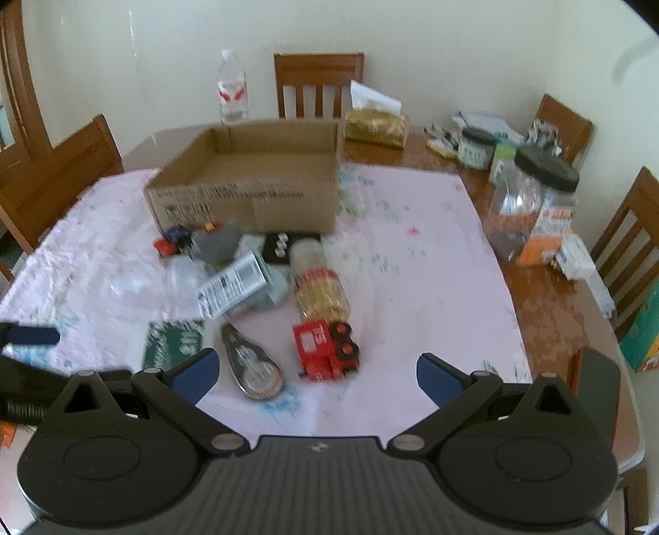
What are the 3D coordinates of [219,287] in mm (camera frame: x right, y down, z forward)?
(-101, 5, 301)

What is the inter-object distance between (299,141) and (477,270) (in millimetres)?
386

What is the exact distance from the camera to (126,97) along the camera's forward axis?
1.191 m

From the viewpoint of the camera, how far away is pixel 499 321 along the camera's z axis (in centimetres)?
29.2

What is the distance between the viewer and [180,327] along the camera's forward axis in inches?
9.65

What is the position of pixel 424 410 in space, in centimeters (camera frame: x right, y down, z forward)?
(9.0, 10.9, 23.3)

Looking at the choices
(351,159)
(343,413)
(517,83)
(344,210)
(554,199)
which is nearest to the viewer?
(343,413)

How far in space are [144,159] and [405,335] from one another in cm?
69.4

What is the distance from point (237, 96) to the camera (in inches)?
21.10

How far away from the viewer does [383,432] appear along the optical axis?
0.223 m

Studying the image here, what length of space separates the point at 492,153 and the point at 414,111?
925mm

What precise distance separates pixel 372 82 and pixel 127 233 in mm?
1247

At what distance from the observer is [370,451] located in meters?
0.053

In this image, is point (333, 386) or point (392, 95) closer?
point (333, 386)

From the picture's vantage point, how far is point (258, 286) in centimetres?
28.3

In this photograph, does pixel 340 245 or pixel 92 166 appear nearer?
pixel 340 245

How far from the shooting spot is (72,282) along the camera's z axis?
1.097ft
